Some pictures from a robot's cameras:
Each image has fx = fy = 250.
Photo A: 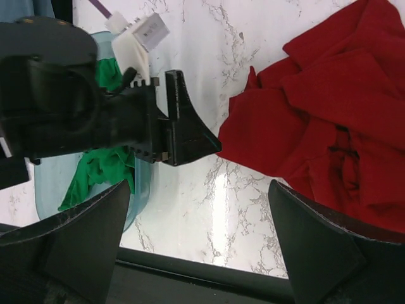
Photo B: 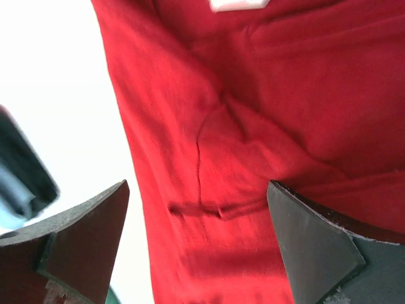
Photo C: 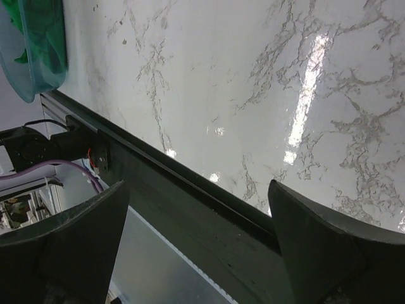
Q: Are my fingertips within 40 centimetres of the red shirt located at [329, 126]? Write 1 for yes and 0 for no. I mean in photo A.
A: 1
